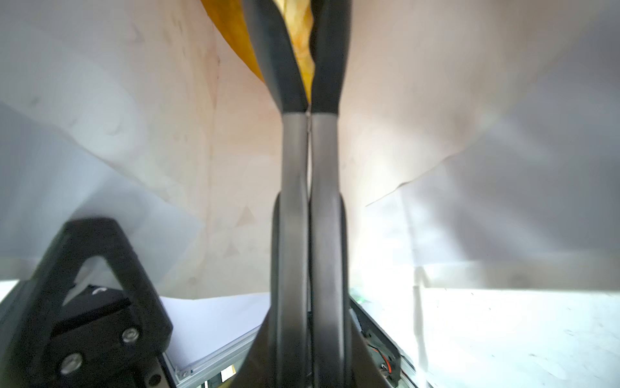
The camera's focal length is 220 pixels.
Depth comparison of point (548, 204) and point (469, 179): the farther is point (469, 179).
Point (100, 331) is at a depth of 10.8 cm.
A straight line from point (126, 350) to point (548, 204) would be 23.8 cm long.
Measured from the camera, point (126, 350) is 11.1 cm away.
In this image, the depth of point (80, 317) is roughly 10.9 cm.
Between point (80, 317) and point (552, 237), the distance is 25.8 cm.
